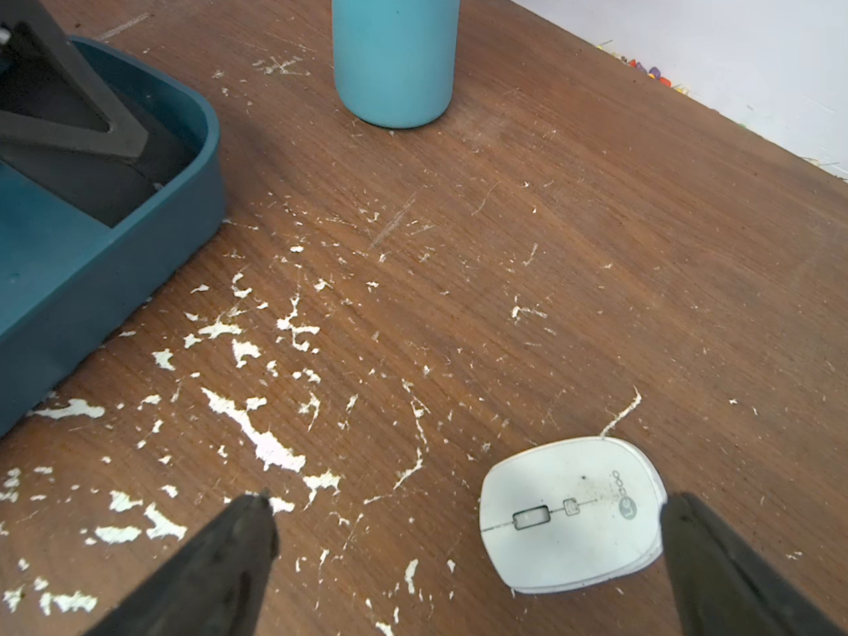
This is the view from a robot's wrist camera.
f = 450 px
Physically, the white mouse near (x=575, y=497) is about 92 millimetres in length.
